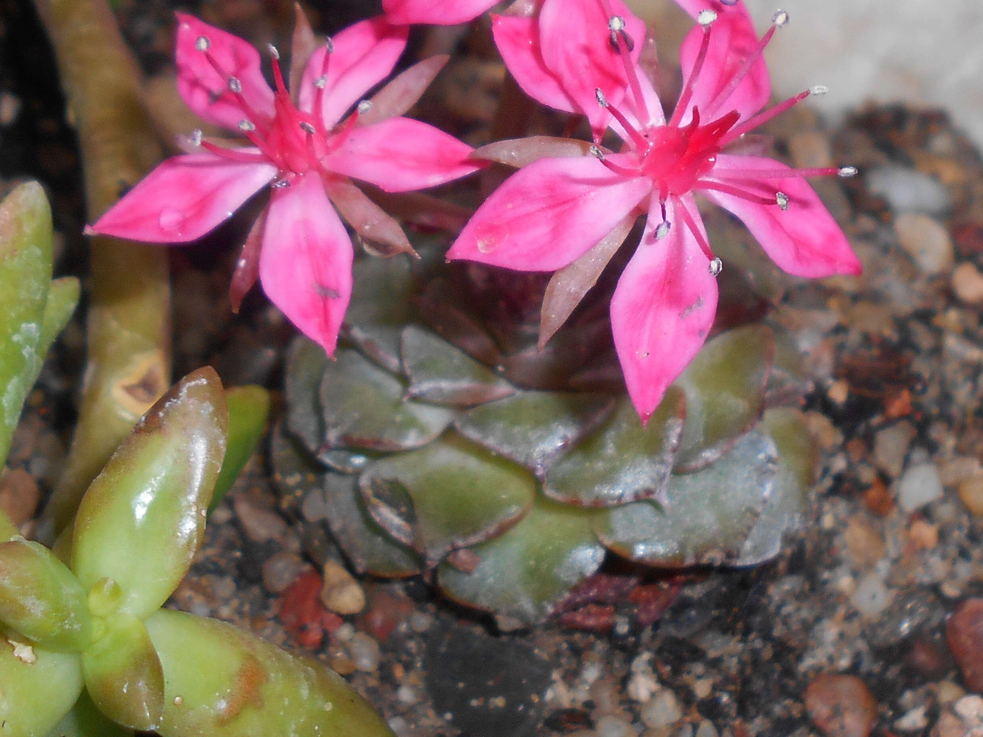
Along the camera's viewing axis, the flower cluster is 13.3 cm out.
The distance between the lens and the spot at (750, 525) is 15.5 cm.
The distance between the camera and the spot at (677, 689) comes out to 16.3 cm.
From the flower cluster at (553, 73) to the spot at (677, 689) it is 6.7 cm.
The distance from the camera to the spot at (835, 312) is 18.6 cm.
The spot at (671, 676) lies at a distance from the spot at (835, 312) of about 4.5 cm.
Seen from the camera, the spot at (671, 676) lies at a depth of 16.4 cm.
